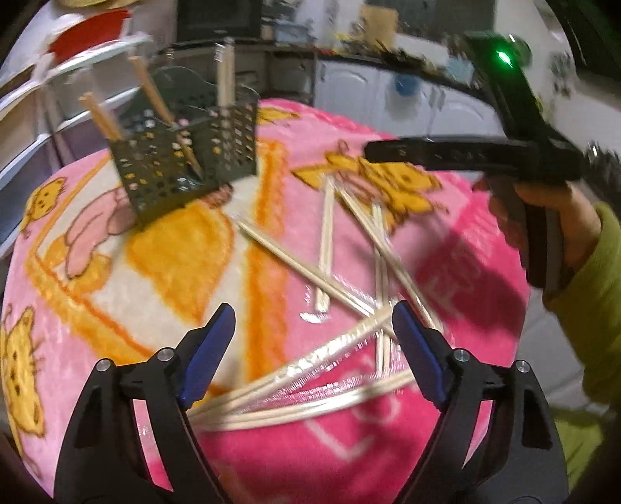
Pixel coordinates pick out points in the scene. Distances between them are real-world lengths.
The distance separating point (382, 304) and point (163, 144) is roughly two hundred fifty-four millimetres.
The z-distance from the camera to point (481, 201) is three hundred twenty-seven millimetres.
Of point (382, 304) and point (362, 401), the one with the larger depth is point (382, 304).
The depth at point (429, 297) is one hundred ninety millimetres.
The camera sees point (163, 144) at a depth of one hundred ninety-two millimetres.
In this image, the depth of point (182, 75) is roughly two hundred six millimetres.
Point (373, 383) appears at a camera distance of one hundred thirty-four millimetres.
